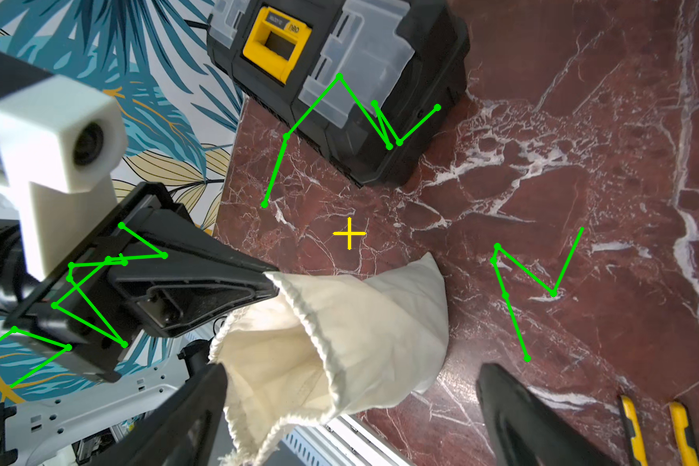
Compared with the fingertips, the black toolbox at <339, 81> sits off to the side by 0.015m left.
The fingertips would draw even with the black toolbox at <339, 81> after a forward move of 0.269m.
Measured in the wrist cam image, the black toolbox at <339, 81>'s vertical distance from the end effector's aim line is 0.088m up.
